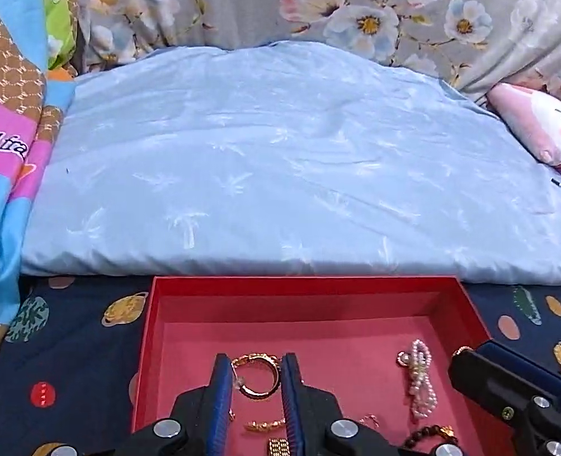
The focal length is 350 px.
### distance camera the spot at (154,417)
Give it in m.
The depth is 0.175 metres.

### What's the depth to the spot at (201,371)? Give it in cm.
Looks like 21.5 centimetres.

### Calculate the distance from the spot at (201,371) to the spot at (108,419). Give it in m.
Estimated: 0.073 metres.

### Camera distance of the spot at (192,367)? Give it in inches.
8.5 inches, roughly.

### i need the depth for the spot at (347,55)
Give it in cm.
Roughly 89.3 centimetres from the viewpoint.

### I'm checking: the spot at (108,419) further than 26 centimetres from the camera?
no

